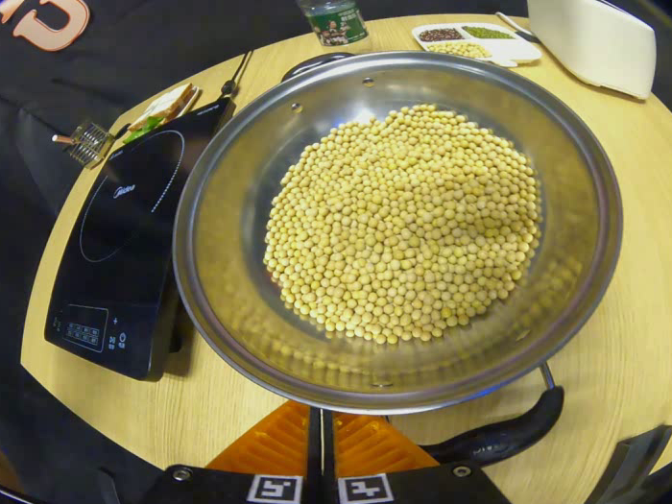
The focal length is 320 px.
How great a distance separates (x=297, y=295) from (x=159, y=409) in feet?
0.608

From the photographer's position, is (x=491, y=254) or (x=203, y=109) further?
(x=203, y=109)

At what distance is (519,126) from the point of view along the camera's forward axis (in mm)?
163

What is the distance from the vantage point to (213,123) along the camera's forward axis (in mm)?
279

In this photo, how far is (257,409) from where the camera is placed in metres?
0.187

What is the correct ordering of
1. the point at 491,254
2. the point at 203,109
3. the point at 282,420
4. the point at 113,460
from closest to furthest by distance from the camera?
1. the point at 282,420
2. the point at 491,254
3. the point at 203,109
4. the point at 113,460

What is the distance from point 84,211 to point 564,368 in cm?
52.9

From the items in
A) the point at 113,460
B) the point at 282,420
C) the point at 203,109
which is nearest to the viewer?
the point at 282,420

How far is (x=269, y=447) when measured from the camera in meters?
0.085

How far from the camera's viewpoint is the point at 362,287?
18.0 cm

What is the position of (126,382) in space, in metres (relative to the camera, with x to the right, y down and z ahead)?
(-0.210, 0.149, 0.231)

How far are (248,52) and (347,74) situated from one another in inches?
18.43

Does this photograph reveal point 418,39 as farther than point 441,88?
Yes

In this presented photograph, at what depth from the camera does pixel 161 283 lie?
0.201m

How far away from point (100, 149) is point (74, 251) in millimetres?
360

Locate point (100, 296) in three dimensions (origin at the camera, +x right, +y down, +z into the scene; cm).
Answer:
(-21.7, 4.5, 22.0)

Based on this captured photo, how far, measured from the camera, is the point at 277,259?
8.14 inches

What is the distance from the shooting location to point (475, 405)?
151 mm

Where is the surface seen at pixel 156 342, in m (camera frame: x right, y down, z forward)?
(-0.127, 0.072, 0.183)

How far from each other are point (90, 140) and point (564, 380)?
0.798 metres

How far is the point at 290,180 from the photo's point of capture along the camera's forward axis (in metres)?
0.229

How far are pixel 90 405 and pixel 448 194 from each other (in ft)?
1.452

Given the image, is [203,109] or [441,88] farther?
[203,109]
